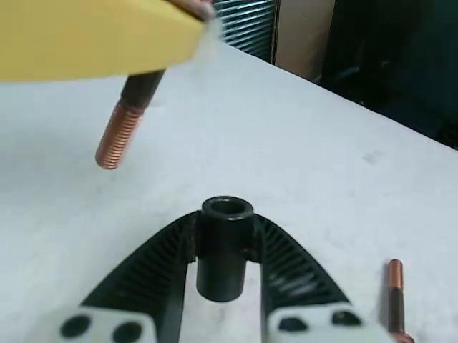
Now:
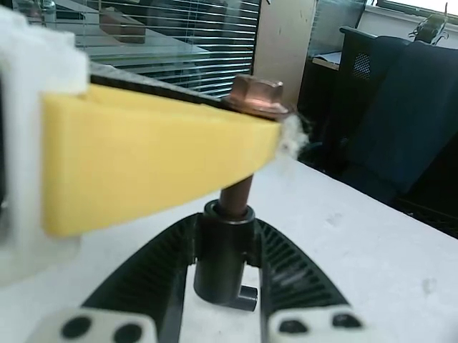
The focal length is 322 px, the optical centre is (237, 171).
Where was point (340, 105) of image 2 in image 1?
[384, 24]
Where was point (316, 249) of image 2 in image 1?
[352, 190]
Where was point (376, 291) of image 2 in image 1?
[416, 234]
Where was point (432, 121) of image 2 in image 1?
out of view
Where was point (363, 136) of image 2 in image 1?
[410, 61]
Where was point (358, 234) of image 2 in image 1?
[398, 173]
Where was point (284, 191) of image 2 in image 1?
[317, 129]
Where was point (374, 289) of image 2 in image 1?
[414, 233]
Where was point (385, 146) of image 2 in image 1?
[435, 71]
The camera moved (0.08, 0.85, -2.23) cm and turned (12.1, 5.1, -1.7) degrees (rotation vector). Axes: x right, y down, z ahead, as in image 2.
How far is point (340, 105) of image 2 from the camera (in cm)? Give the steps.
Same point in image 1: (384, 24)
Lens distortion: small
Corrected for the turn = (384, 24) rotated by (-12.1, -5.1, 1.7) degrees = (345, 107)
Shift in x = 345 − 340 = 5 px, too small to triangulate
Depth by eye ≈ 59.6 cm
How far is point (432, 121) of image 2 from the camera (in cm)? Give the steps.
Same point in image 1: out of view, so can't triangulate
Depth by eye ≈ 45.1 cm
